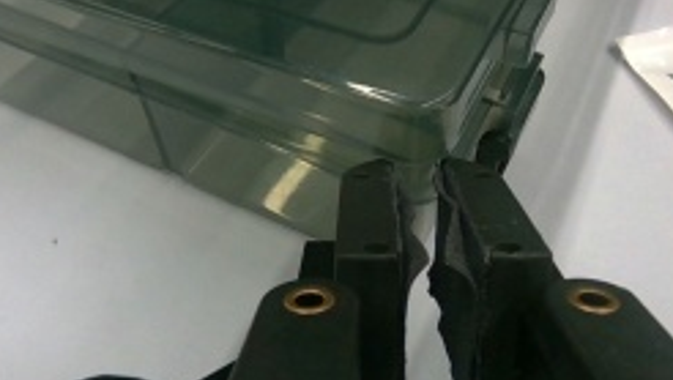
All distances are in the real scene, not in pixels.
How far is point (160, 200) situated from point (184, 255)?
0.69 inches

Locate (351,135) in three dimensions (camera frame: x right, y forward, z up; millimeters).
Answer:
(3, 97, 9)

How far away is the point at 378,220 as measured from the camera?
0.08m

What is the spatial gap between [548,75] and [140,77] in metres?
0.12

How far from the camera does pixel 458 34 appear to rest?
0.601 ft

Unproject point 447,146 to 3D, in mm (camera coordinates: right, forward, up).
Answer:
(18, 96, 7)

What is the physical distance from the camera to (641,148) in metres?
0.16

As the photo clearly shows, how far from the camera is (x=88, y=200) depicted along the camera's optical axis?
0.485 ft

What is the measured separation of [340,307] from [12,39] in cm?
10.0

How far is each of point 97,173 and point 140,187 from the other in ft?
0.04

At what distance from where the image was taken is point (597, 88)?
0.563ft

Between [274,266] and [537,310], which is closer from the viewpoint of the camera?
[537,310]

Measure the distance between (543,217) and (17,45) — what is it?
0.405 ft

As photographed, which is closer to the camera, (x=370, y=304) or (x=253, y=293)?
(x=370, y=304)

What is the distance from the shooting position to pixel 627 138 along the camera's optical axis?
16.0 cm

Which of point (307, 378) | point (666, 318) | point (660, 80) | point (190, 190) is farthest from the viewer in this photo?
point (660, 80)

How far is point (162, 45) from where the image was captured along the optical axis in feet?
0.37

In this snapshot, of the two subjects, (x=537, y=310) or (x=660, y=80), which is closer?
(x=537, y=310)

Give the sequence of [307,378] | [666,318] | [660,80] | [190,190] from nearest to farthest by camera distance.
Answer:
[307,378]
[666,318]
[190,190]
[660,80]

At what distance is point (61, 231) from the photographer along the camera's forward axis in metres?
0.14

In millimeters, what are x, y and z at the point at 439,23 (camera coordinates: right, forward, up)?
(32, 187, 51)

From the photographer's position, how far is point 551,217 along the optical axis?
143mm

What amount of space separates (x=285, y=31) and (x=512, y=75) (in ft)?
0.27
